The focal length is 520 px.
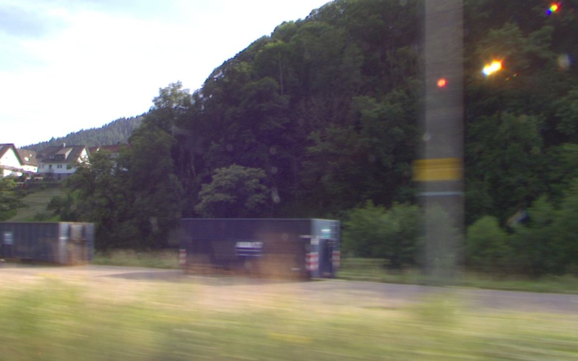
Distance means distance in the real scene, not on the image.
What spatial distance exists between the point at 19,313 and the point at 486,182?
6493 centimetres

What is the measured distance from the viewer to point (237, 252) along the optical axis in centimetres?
2346

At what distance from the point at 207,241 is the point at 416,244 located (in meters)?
15.5

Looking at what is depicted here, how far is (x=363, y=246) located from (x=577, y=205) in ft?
39.5

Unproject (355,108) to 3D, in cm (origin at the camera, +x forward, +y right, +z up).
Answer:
(7514, 897, 952)

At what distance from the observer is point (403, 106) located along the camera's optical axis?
76.2 metres

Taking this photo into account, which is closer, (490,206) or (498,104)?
(490,206)

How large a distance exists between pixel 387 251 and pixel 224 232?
1385 centimetres

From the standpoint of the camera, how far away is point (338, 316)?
12.6 m

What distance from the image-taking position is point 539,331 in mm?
11535

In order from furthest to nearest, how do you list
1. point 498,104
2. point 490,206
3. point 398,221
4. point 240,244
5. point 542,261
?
point 498,104, point 490,206, point 398,221, point 542,261, point 240,244

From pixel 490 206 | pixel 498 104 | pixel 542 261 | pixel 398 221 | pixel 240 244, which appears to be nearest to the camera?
pixel 240 244

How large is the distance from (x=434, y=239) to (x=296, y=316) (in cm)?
2323

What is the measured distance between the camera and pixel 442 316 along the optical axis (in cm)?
1429

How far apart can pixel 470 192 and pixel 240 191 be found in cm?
3180

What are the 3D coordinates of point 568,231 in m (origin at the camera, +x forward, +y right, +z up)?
(30.02, 14.95, -2.73)

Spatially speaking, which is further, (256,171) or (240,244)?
(256,171)

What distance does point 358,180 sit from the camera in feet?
255

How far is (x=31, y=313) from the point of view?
198 inches

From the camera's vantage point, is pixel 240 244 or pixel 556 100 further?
pixel 556 100

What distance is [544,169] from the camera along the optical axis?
66154mm

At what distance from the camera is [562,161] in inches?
2440

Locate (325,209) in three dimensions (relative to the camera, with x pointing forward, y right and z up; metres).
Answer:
(79.20, 5.22, -4.25)
